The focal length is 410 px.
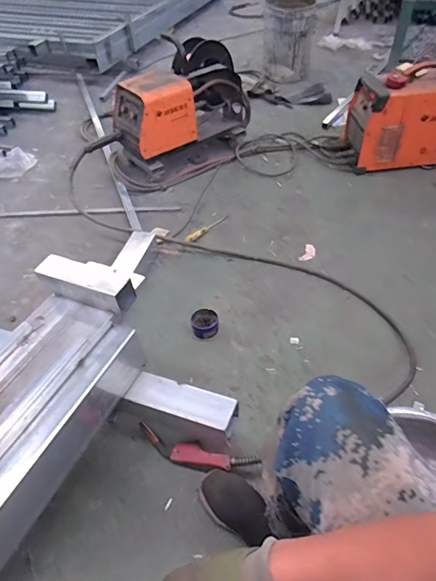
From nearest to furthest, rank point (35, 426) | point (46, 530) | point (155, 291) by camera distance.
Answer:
point (35, 426) → point (46, 530) → point (155, 291)

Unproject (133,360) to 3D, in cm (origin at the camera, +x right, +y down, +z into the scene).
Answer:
(-18.8, 15.8, 92.6)

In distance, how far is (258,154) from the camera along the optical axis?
5.749 feet

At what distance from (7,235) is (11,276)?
0.225 m

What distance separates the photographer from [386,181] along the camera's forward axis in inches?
63.57

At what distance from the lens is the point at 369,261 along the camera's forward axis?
134.9cm

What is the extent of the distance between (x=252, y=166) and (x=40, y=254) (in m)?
0.870

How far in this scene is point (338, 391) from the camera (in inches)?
19.99

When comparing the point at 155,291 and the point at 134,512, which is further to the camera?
the point at 155,291

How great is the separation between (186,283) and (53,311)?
1.662 feet

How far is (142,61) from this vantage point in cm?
241.6

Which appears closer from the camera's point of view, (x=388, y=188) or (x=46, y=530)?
(x=46, y=530)

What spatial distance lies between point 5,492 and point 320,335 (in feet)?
2.687

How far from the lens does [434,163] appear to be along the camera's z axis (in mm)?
1621

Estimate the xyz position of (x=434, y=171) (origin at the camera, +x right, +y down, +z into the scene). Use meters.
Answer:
(0.845, -0.459, 1.610)

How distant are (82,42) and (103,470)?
1.974m

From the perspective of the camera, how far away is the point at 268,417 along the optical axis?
3.174 feet

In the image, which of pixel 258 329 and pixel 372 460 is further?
pixel 258 329

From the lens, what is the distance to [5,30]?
2322mm

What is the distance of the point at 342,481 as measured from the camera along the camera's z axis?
0.452 meters

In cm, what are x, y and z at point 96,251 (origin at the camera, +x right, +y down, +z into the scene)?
(-41.3, -12.9, 145.9)

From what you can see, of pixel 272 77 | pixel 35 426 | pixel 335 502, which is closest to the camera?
pixel 335 502

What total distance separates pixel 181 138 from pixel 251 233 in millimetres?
470
